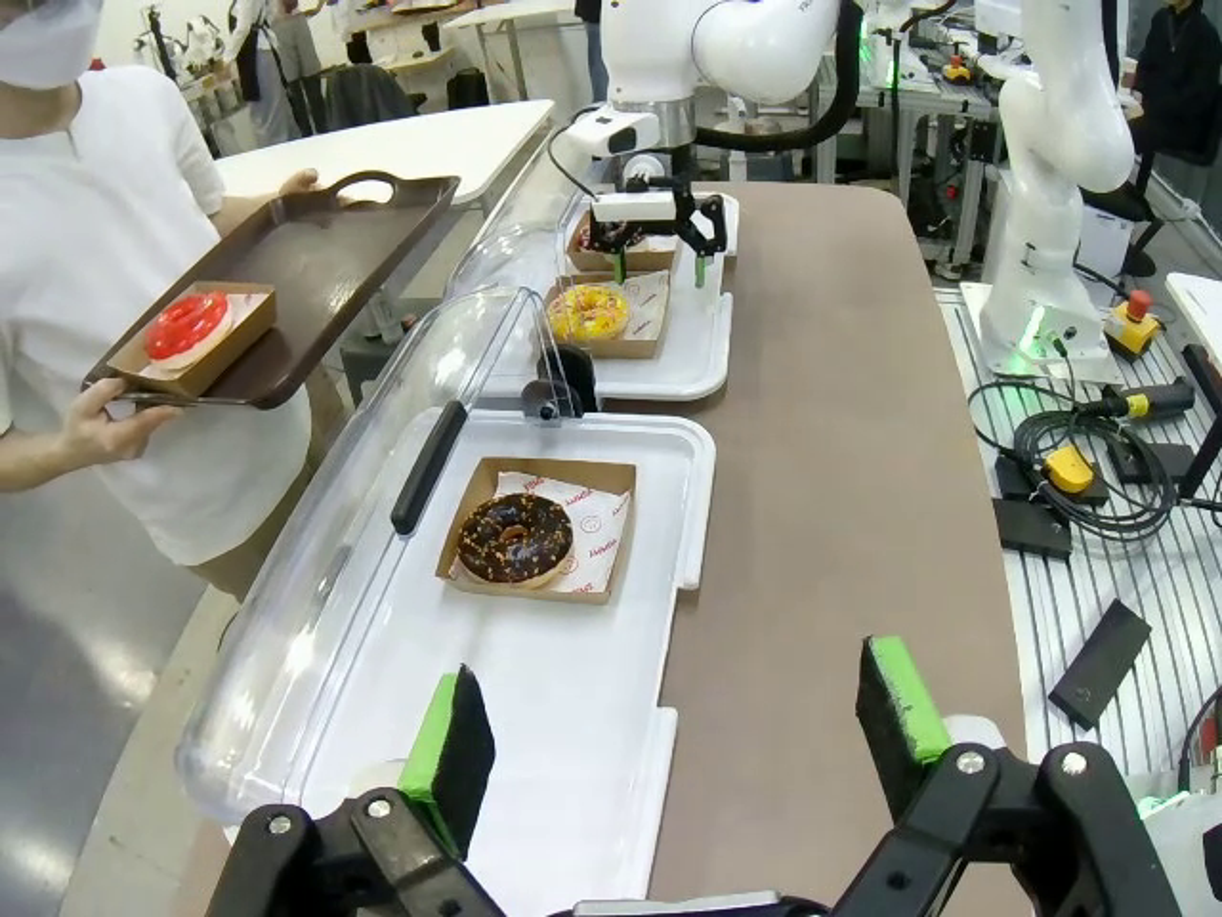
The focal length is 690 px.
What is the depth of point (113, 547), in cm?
186.4
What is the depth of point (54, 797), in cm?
125.7
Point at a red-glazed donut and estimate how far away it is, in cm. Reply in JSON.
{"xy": [193, 316], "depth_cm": 47.4}
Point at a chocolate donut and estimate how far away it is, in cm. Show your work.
Pixel: (516, 543)
Edges: (460, 531), (571, 547)
Span in pixels = sqrt((571 - 460)**2 + (547 - 531)**2) = 112 px
Physical span ~ 9.2 cm
Distance = focal length * physical span / span in pixels = 690 * 9.2 / 112 = 56.7 cm
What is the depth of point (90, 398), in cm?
45.0
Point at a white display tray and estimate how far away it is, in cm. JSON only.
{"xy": [569, 673], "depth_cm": 48.0}
